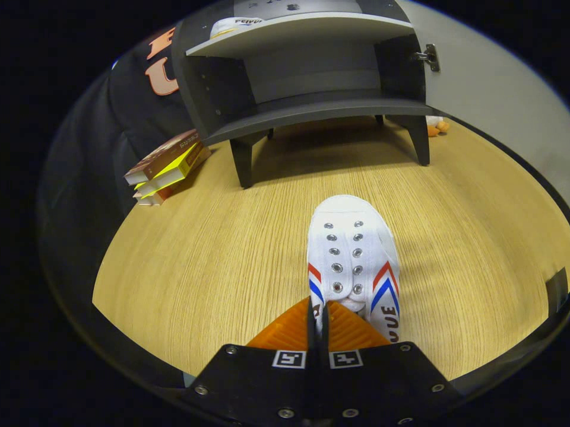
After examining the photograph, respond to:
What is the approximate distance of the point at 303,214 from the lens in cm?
25.1

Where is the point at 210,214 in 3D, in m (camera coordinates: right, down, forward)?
(-0.127, 0.001, 0.314)

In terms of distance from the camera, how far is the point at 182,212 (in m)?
0.352

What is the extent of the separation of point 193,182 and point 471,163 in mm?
600

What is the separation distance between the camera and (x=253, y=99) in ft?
1.363

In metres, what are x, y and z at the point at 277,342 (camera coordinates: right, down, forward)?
(-0.008, 0.077, 0.081)

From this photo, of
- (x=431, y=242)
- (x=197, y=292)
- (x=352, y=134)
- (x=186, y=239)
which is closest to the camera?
(x=431, y=242)

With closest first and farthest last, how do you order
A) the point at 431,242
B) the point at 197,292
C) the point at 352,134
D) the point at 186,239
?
the point at 431,242, the point at 197,292, the point at 186,239, the point at 352,134

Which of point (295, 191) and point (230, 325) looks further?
point (295, 191)

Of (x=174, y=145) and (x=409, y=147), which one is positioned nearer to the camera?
(x=409, y=147)

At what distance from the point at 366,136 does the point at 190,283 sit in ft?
1.475

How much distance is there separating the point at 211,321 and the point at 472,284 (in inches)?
11.09

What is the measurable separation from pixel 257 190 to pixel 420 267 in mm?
268

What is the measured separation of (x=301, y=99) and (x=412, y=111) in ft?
0.719

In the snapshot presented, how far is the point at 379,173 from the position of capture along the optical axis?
267mm

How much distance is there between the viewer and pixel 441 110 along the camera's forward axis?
14.6cm

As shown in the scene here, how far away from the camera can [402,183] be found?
237 mm

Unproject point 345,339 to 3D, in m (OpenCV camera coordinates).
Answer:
(0.028, 0.076, 0.078)

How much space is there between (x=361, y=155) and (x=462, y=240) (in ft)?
0.785

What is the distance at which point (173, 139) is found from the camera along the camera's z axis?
49.9cm

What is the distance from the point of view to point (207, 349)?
151mm

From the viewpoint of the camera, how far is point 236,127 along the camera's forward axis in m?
0.243

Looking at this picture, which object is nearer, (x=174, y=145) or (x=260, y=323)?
(x=260, y=323)
